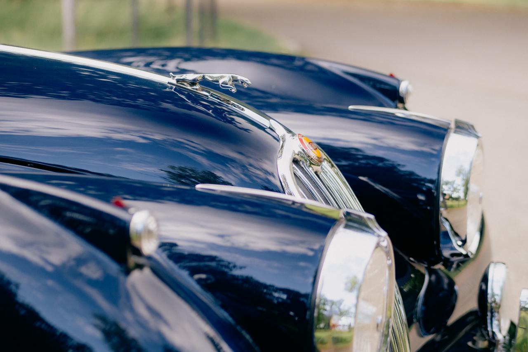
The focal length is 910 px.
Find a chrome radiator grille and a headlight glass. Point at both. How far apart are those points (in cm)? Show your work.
Chrome radiator grille: at (311, 171), depth ≈ 133.9 cm
Headlight glass: at (461, 192), depth ≈ 146.9 cm
Offset in the image plane ≈ 25.1 cm
Depth offset = 146.9 - 133.9 = 13.0 cm
Distance = √(offset in the image plane² + depth offset²) = √(25.1² + 13.0²) = 28.3 cm
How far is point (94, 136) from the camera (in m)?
1.251
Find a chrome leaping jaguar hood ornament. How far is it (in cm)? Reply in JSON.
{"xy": [213, 78], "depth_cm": 139.0}
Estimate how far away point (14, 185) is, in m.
1.031
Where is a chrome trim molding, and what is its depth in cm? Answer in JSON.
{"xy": [272, 196], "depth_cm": 112.9}
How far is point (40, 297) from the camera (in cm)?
98.4
